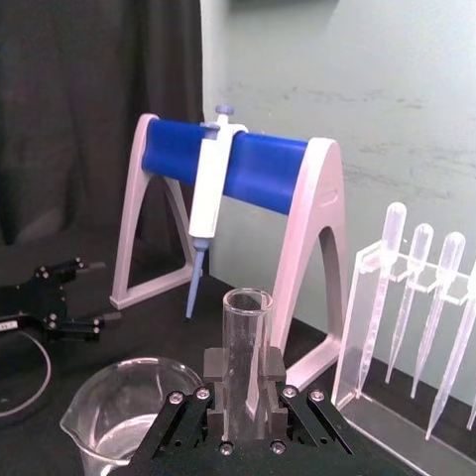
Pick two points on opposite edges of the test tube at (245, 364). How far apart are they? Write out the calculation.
Actual size ≈ 1.5 cm
Opposite edges: (223, 364), (265, 365)
Size in pixels = √((265 - 223)² + (365 - 364)²) = 42 px
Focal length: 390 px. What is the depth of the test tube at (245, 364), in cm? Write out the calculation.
Depth = focal length × actual size / size in pixels = 390 × 1.5 / 42 = 13.9 cm
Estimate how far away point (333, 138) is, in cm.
75.0
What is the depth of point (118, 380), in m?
0.304
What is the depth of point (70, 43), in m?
0.733
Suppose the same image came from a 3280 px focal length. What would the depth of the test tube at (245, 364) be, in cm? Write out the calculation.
Depth = focal length × actual size / size in pixels = 3280 × 1.5 / 42 = 117.1 cm
